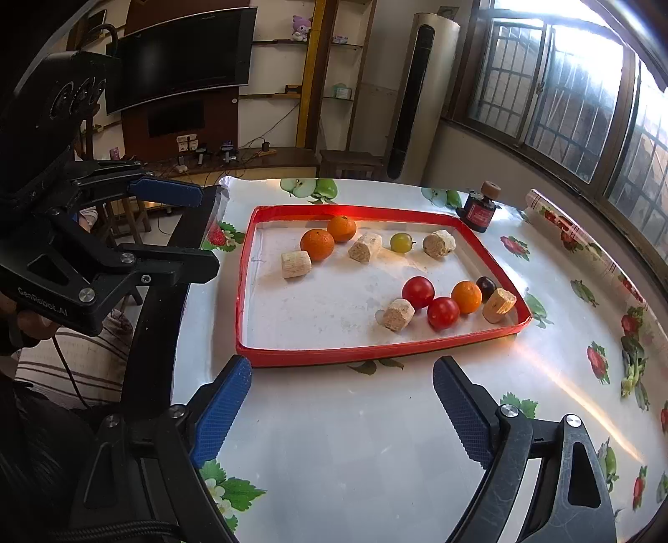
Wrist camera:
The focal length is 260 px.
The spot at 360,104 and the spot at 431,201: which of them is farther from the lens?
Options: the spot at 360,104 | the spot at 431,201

the spot at 360,104

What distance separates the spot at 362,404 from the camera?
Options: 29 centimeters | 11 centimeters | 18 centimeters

18 centimeters

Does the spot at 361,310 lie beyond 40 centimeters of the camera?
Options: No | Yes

No

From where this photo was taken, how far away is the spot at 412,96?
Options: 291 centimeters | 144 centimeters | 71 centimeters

144 centimeters

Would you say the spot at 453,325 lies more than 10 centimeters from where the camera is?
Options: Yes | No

Yes

